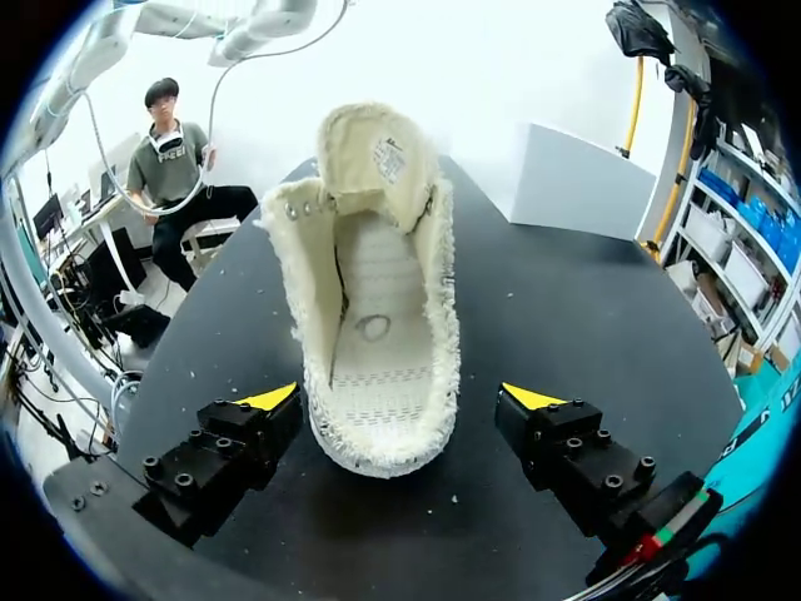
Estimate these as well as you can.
Please tell me whether the shoe or the white box is farther from the camera.
Answer:
the white box
Not the length, the width: how wide is the shoe?
Answer:
7.8 centimeters
